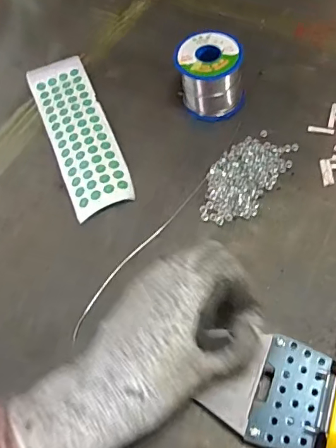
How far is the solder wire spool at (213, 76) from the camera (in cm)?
47.6
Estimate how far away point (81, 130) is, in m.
0.474
